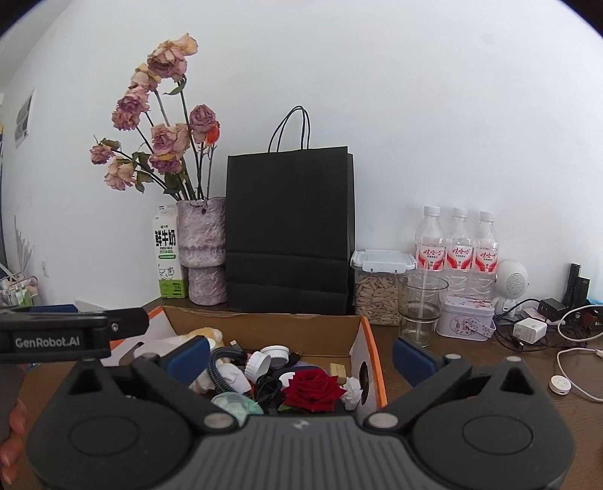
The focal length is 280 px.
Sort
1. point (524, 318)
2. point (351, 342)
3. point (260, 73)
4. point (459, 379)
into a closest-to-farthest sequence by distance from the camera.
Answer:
point (459, 379) < point (351, 342) < point (524, 318) < point (260, 73)

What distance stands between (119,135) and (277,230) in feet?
2.323

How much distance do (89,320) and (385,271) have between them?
447 mm

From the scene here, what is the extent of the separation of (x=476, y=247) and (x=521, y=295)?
0.502 feet

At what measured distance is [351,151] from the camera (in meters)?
0.552

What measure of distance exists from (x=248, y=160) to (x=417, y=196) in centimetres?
35.5

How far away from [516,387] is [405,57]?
664 mm

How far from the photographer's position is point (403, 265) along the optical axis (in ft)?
1.545

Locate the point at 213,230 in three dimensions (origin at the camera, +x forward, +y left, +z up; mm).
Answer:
(575, 190, 90)

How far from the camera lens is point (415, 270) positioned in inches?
18.86

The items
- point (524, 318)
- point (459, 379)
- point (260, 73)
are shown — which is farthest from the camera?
point (260, 73)

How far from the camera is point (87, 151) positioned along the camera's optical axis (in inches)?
30.48

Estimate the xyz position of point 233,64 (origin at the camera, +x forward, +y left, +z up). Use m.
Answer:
(0.557, 0.177, 0.532)

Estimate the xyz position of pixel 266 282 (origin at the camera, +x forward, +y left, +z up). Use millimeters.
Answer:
(558, 72, -20)

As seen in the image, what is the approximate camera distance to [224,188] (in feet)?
2.143

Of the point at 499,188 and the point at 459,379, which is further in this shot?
the point at 499,188

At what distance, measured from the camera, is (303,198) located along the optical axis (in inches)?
19.53

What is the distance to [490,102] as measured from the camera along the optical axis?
42.7 centimetres

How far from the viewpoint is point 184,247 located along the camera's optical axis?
1.907ft

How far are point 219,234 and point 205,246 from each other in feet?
0.131

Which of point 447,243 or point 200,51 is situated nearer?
point 447,243

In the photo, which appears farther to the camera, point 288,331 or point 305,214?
point 305,214

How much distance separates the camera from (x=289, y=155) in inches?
19.35
